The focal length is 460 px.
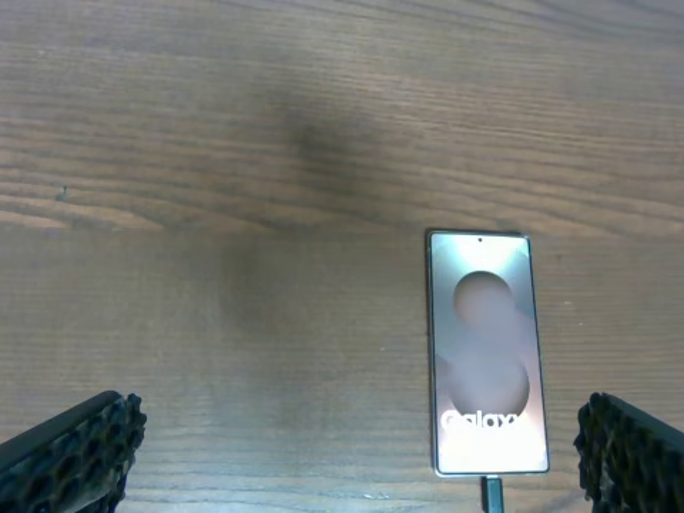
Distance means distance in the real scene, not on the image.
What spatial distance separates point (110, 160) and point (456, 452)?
0.31 meters

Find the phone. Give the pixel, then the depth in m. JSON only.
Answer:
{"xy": [485, 349], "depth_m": 0.312}

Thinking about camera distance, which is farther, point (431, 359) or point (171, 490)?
point (431, 359)

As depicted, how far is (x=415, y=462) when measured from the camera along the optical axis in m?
0.29

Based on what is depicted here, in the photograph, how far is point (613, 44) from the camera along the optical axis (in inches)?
16.33

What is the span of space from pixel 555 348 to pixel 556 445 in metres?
0.07

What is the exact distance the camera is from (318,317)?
314 mm

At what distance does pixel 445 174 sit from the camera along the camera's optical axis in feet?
1.17

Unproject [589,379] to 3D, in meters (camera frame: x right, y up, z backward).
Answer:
(0.177, -0.088, -0.323)

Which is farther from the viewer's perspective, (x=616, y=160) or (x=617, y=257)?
(x=616, y=160)

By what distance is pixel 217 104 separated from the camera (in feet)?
1.15

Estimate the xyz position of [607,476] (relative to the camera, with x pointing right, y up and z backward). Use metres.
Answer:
(0.050, -0.042, -0.085)

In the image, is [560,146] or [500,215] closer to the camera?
[500,215]

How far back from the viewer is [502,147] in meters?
0.37

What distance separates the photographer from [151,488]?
0.28m

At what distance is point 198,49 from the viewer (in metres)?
0.36

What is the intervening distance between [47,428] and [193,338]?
230 millimetres

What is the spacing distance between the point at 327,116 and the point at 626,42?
0.975 feet
